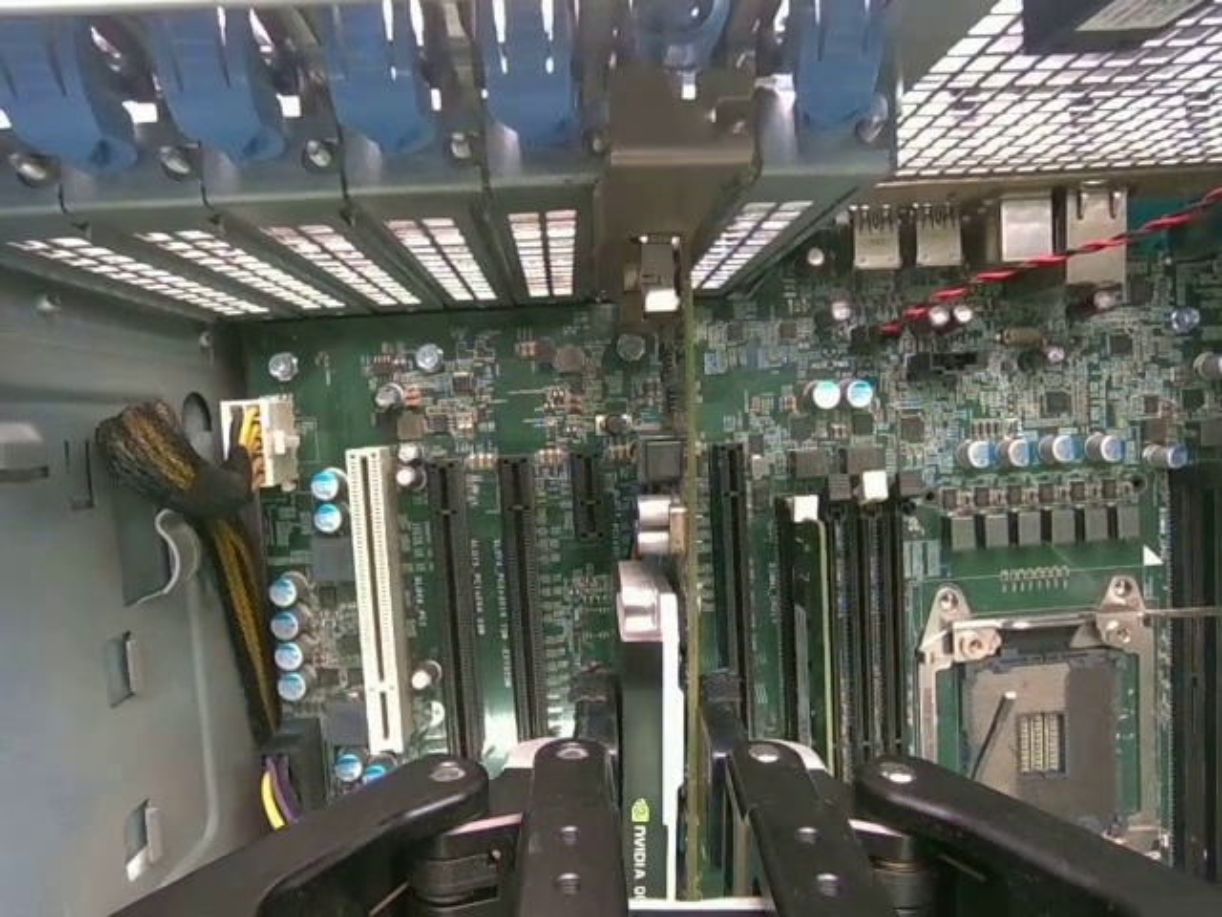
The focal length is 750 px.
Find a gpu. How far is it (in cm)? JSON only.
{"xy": [650, 629], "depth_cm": 14.2}
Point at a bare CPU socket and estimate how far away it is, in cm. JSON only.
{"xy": [1039, 715], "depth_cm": 23.2}
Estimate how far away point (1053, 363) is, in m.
0.23
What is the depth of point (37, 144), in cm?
9.8
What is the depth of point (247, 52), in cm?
9.5
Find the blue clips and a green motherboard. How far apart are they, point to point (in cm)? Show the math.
Blue clips: pixel (526, 56), depth: about 9.6 cm
Green motherboard: pixel (497, 384), depth: about 22.0 cm
Difference in the image plane: about 3.6 cm
Depth difference = 22.0 - 9.6 = 12.4 cm
Distance = sqrt(difference in the image plane^2 + depth difference^2) = sqrt(3.6^2 + 12.4^2) = 12.9 cm
